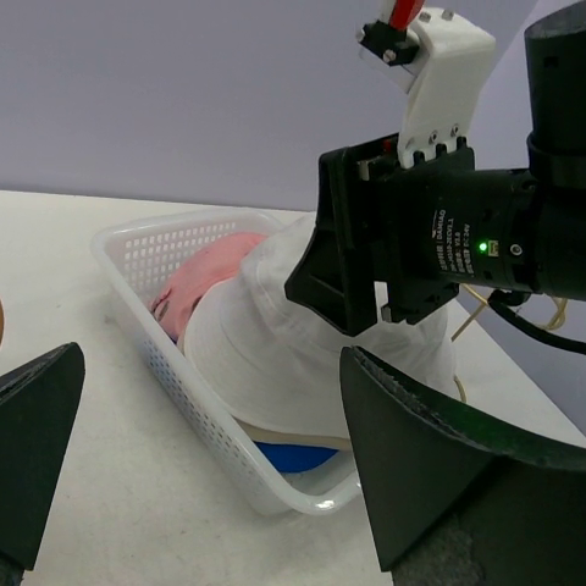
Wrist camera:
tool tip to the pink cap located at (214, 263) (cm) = 36.3
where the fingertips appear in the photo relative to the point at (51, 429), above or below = above
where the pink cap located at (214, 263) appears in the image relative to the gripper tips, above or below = above
